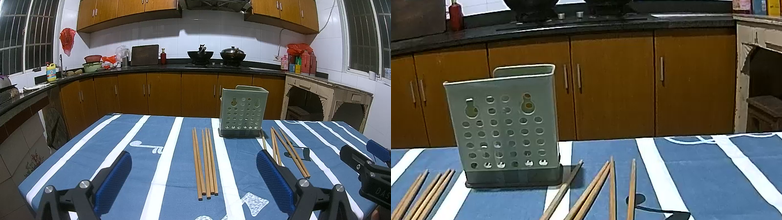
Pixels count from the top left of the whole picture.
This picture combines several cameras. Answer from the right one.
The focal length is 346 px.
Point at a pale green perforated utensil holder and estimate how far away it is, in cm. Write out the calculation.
Location: (506, 127)
Endpoints: (456, 140), (557, 120)
Size in pixels = √((557 − 456)² + (140 − 120)²) = 103 px
Actual size ≈ 13.1 cm
Distance from the camera = focal length × actual size ÷ size in pixels = 346 × 13.1 ÷ 103 = 44.0 cm
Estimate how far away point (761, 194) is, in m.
0.370
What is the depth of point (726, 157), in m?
0.472
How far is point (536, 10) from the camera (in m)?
1.661
